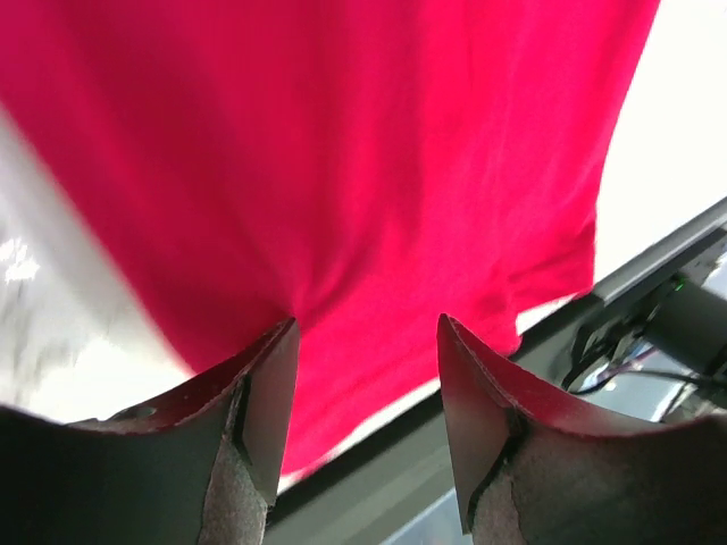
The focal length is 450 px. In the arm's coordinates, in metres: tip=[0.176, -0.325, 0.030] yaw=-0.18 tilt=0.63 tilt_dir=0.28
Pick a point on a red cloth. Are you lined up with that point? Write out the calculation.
Red cloth: at (365, 169)
Spot straight below the gripper: (342, 306)
Gap right in the image ~ 0.012 m
Gap up in the image ~ 0.048 m
Image right, in the arm's axes = (cos(yaw), sin(yaw)) = (cos(-0.18), sin(-0.18)) = (0.984, -0.179)
Image up, in the arm's axes = (-sin(yaw), cos(yaw)) = (0.179, 0.984)
Move = gap right * image right + gap up * image up = 0.012 * (0.984, -0.179) + 0.048 * (0.179, 0.984) = (0.020, 0.045) m
Goal = tip + move = (0.176, -0.325) + (0.020, 0.045) = (0.196, -0.280) m
Length of the move = sqrt(0.020**2 + 0.045**2) = 0.049 m
Lined up (within 0.02 m)? 0.049 >= 0.02, so no
